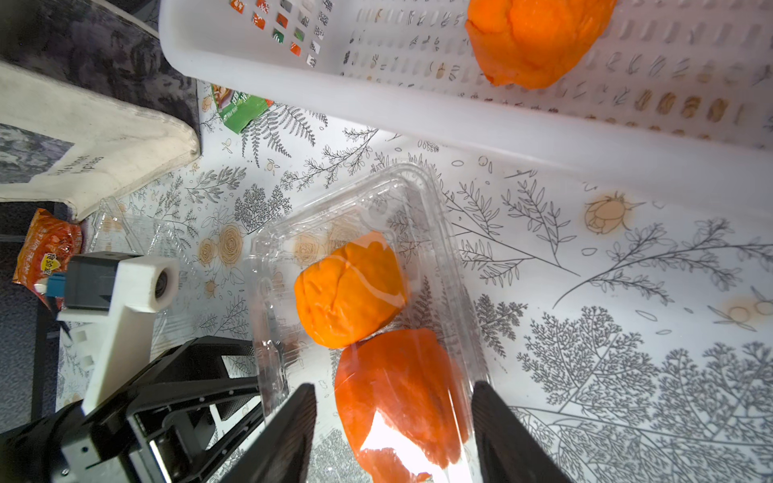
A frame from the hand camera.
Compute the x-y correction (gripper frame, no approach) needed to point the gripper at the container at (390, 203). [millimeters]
left by 1; up by 21
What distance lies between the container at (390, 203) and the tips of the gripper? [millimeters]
135
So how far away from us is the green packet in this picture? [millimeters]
278
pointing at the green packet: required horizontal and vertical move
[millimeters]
left by 156; up by 81
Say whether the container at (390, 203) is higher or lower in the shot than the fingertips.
higher
